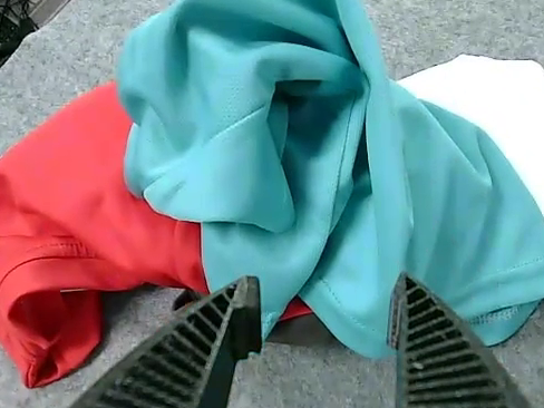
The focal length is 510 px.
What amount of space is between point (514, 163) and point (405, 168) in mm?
115

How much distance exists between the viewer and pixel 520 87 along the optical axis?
293mm

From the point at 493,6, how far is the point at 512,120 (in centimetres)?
9.6

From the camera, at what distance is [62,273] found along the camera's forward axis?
10.41 inches

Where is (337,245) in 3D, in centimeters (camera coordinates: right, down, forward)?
(2.8, 1.8, 21.4)

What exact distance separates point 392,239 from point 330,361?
0.347 ft

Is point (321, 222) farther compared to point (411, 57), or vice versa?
point (411, 57)

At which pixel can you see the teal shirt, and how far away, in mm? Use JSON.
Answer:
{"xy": [314, 146], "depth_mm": 205}

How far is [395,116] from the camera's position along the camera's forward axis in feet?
0.624

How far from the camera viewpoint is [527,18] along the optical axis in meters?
0.324

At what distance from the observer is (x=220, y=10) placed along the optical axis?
18.1 centimetres

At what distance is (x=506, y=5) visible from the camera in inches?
13.02

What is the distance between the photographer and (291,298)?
0.222 m

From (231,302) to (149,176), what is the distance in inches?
3.74

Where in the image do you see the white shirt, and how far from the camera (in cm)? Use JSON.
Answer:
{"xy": [527, 134], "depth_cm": 28.1}

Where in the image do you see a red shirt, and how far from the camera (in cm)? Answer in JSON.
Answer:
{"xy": [58, 233], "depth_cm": 27.7}

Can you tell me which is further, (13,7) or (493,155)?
(13,7)

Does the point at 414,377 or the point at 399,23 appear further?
the point at 399,23

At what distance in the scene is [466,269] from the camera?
0.225 m

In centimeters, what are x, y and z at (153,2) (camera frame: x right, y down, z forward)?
(-9.5, -16.0, 40.8)
